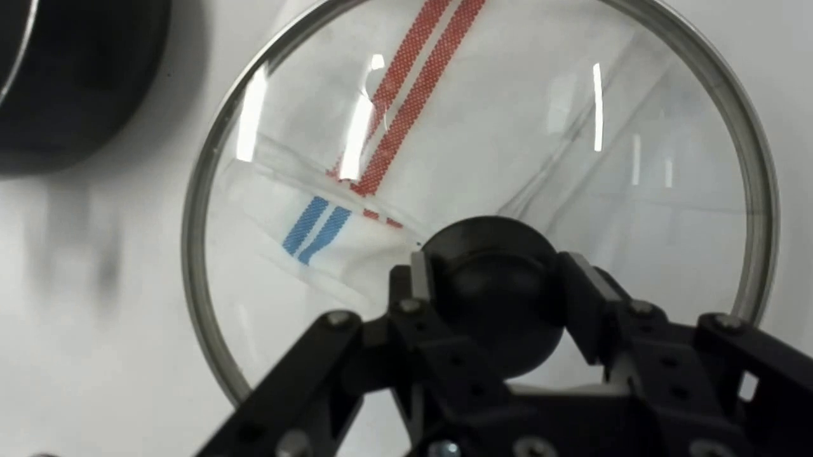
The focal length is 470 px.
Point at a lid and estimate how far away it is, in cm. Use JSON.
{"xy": [424, 113], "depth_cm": 22.9}
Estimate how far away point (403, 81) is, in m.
0.23
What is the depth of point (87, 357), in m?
0.35
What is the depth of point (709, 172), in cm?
23.3
